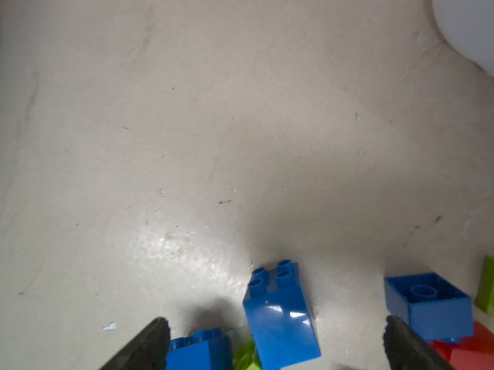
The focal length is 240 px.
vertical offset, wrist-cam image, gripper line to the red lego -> Down: 1.6 inches
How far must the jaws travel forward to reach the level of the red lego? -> 0.6 inches
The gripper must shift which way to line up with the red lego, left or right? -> Right
